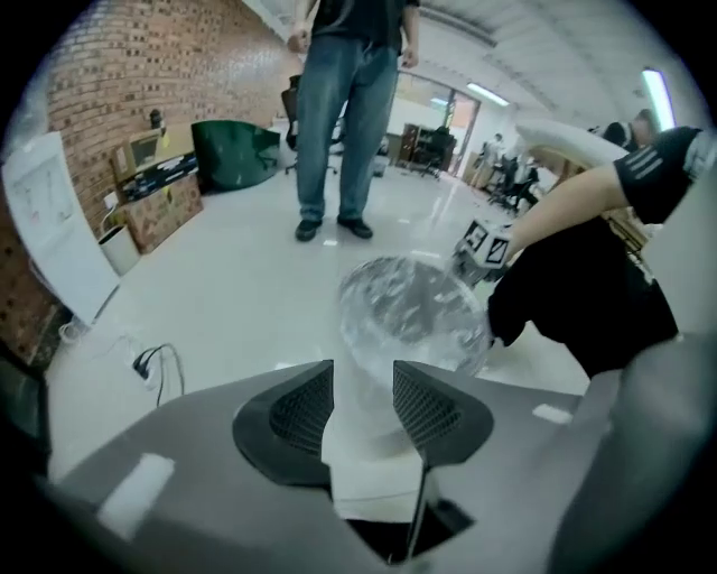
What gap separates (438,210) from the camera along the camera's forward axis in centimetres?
160.0

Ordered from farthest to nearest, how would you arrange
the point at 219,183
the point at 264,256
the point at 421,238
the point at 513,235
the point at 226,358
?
1. the point at 219,183
2. the point at 421,238
3. the point at 264,256
4. the point at 226,358
5. the point at 513,235

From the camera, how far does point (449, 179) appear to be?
3738mm

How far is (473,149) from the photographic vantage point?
370.8cm

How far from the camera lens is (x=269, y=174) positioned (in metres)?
1.713

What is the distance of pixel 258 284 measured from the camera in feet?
2.018

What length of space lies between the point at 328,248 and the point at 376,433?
0.769 m

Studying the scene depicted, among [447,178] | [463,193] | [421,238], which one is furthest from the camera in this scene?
[447,178]

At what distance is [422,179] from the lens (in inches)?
113.16

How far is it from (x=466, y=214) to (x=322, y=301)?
1.979 meters

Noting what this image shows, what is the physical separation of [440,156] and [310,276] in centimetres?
409.1

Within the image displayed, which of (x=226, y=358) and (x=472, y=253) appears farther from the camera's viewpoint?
(x=226, y=358)

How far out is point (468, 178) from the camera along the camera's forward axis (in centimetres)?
406.7

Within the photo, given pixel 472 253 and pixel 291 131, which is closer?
pixel 472 253

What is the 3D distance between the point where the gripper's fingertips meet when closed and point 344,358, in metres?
0.400

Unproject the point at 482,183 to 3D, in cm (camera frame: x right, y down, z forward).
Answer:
(335.2, -274.0, 371.3)

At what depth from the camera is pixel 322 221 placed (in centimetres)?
98.6

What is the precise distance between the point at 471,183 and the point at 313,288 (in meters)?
5.564

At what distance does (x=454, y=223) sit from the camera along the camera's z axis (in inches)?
55.66

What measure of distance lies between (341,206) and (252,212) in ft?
2.230

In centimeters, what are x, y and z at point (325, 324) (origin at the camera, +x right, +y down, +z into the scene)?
(-11.8, 14.0, 53.8)

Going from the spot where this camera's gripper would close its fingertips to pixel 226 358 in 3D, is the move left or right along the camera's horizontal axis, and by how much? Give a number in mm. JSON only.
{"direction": "left", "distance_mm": 407}

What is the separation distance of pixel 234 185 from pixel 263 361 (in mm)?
1803

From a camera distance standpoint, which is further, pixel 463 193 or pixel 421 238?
pixel 463 193

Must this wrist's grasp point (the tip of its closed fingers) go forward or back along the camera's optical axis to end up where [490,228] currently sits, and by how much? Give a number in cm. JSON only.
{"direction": "forward", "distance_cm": 14.4}

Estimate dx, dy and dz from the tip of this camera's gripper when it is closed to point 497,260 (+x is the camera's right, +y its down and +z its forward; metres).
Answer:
(0.257, -0.095, 0.165)

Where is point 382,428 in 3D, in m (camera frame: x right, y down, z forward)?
(0.053, 0.367, 0.342)
